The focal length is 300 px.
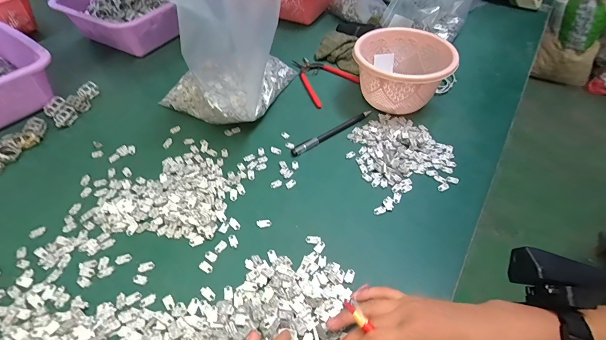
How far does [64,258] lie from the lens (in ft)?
1.097

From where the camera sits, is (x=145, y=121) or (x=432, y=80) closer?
(x=432, y=80)

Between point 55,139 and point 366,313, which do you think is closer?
point 366,313

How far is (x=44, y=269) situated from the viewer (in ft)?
1.071

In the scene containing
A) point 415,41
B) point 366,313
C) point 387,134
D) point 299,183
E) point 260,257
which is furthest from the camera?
point 415,41

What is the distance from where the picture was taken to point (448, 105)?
0.514m

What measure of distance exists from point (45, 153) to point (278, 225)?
0.367 meters

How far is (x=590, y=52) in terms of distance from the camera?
1.686 metres

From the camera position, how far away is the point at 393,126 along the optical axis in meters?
0.468

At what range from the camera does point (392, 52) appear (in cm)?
53.0

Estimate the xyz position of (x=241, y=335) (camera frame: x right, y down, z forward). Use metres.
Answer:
(-0.054, 0.145, 0.267)

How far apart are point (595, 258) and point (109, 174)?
1535 mm

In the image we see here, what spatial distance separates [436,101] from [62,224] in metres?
0.568

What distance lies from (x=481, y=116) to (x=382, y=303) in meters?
0.384

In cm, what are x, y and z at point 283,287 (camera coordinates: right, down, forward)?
(-1.9, 11.9, 30.7)

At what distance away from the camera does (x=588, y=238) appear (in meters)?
1.187

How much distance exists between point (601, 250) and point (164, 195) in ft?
4.677

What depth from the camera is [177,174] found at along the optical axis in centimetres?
40.9

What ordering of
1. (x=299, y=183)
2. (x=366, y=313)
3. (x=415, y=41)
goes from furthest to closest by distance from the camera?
(x=415, y=41)
(x=299, y=183)
(x=366, y=313)

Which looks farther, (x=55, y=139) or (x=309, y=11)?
(x=309, y=11)

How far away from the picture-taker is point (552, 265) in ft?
0.854

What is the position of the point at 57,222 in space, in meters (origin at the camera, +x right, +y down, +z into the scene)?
(-0.295, 0.063, 0.366)

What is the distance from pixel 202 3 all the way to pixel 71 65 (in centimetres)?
53.5
